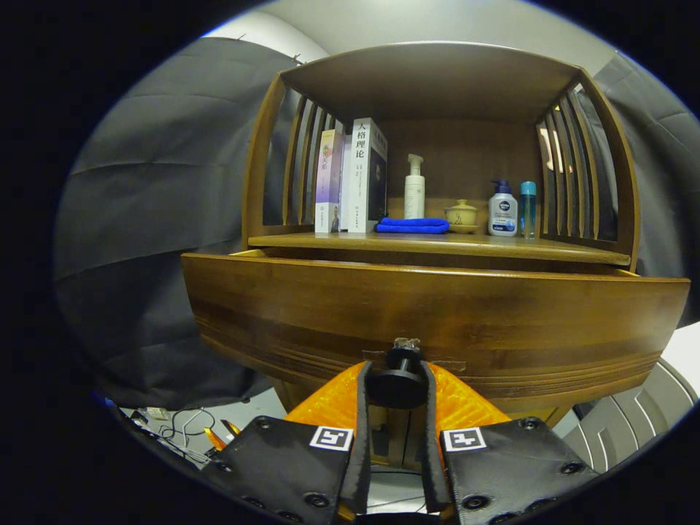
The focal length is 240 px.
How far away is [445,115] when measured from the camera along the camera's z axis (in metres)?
0.480

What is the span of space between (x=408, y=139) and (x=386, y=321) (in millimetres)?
585

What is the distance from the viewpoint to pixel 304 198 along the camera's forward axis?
0.477 meters

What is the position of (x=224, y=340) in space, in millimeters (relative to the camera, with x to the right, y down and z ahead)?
(-148, 95, 231)

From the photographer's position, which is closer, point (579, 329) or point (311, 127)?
point (579, 329)

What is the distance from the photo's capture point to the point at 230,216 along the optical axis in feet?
2.704

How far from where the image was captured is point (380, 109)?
48.9cm

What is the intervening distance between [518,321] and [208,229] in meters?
0.930

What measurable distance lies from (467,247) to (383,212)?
32.8 cm

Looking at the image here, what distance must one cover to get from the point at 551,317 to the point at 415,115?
633mm

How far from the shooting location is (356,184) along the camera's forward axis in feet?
1.384

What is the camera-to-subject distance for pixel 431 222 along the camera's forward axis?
0.423 metres

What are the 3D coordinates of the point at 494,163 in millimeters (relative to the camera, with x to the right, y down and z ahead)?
(341, -292, 467)

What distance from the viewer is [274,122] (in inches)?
13.21

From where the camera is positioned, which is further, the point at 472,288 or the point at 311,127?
the point at 311,127

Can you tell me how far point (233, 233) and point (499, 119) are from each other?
0.958 meters

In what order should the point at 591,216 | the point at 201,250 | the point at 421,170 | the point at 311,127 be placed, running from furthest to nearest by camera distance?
the point at 201,250, the point at 421,170, the point at 311,127, the point at 591,216

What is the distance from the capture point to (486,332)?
137mm

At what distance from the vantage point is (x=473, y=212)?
44.0 cm

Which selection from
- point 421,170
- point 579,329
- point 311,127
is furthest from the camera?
point 421,170

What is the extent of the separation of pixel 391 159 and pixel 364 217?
0.272 metres

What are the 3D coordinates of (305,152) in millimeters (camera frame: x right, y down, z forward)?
(-107, -264, 455)

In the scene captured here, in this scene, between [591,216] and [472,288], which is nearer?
[472,288]
